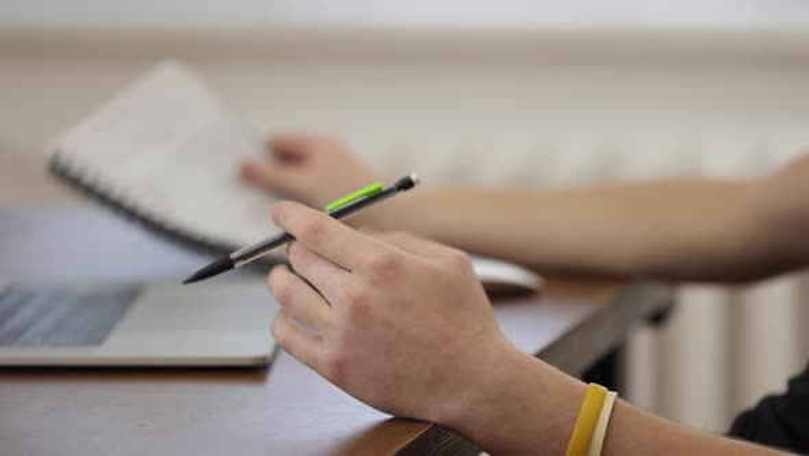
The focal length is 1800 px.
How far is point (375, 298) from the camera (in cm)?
87.8
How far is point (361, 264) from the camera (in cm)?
88.3
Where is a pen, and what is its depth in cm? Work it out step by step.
Pixel: (284, 238)
Endpoints: (183, 282), (416, 175)
Apparent size = √((416 - 183)² + (282 - 175)²) = 256 px
Real size ≈ 13.5 cm
Distance from the camera = focal length × real size / apparent size = 1800 × 13.5 / 256 = 94.9 cm
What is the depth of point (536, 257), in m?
1.252
